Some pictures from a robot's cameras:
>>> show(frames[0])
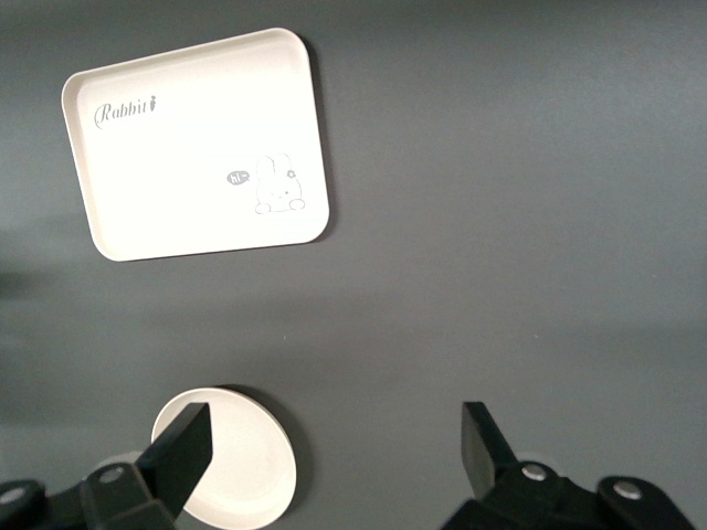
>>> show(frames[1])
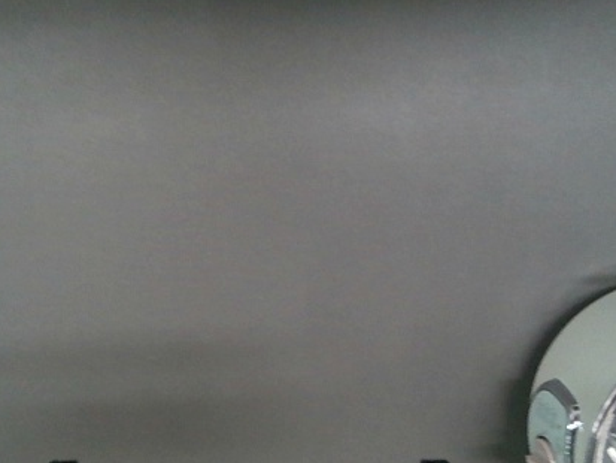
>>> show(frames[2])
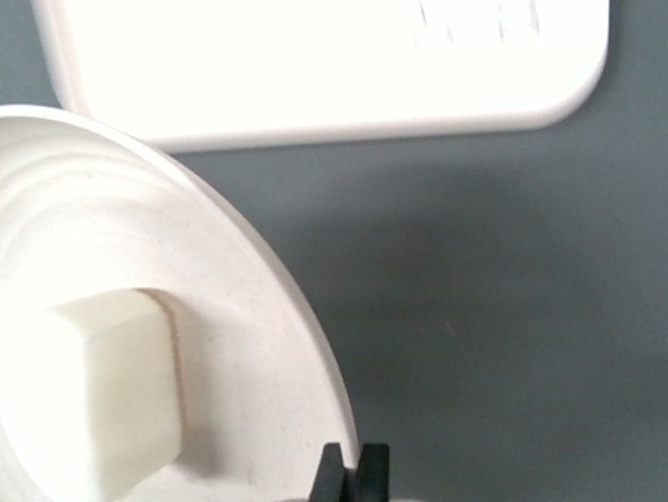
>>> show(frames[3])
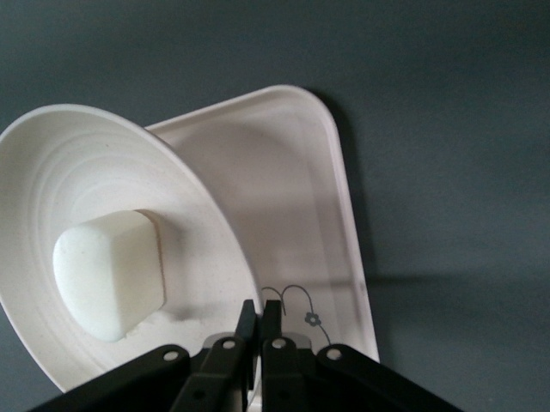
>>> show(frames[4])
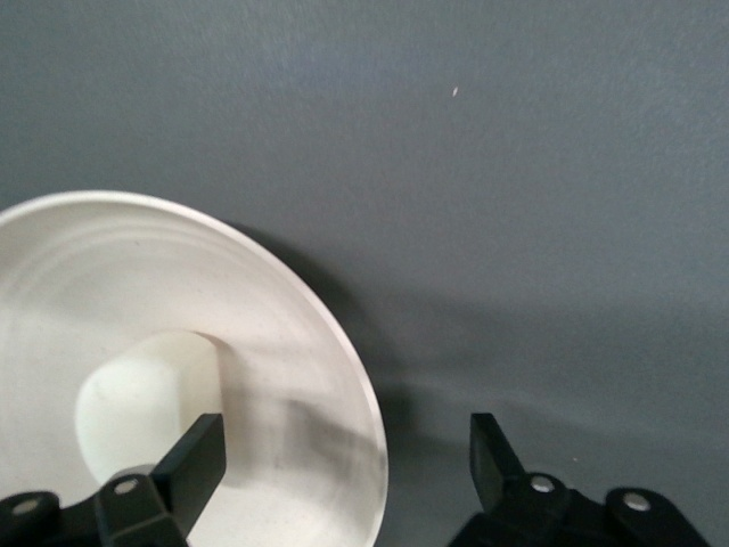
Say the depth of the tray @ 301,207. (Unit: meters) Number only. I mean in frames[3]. 0.206
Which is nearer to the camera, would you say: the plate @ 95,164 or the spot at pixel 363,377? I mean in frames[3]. spot at pixel 363,377
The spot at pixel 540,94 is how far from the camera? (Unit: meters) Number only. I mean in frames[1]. 0.533
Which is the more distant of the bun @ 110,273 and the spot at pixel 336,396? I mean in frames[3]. bun @ 110,273
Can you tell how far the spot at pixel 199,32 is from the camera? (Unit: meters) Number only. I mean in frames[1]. 0.533
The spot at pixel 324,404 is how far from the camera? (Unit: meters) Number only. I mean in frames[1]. 0.561
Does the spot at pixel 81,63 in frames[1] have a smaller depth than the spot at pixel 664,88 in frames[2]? No
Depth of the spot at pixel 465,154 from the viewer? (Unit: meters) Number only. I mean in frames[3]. 0.172
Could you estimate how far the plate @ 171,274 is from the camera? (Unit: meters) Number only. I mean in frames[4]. 0.178
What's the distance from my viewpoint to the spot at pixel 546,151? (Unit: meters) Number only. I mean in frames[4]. 0.158
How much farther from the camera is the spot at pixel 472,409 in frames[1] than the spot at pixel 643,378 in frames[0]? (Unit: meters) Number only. 0.124
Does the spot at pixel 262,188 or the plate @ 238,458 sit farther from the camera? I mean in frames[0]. plate @ 238,458
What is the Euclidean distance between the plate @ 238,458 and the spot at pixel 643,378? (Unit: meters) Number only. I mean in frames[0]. 0.483
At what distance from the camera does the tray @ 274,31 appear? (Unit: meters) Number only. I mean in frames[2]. 0.309
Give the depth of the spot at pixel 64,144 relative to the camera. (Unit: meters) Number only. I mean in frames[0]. 0.520
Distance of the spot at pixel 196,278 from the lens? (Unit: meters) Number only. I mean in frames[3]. 0.191
